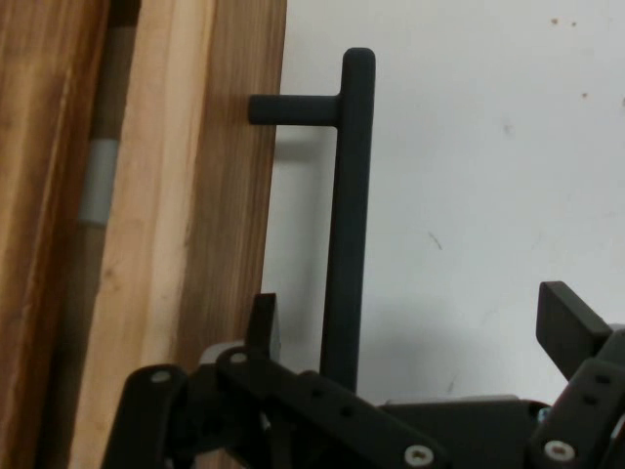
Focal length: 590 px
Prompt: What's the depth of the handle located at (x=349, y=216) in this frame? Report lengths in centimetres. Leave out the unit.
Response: 23.6

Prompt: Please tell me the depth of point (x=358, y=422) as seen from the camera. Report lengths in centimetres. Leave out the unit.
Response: 10.4

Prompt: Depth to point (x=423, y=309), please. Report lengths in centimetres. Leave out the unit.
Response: 28.6

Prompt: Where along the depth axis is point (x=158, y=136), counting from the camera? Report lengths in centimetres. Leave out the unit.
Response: 20.0

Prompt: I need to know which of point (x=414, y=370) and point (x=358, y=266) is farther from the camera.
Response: point (x=414, y=370)

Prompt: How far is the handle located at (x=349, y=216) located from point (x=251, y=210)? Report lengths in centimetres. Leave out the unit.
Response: 5.6

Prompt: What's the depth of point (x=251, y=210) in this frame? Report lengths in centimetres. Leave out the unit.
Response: 27.2

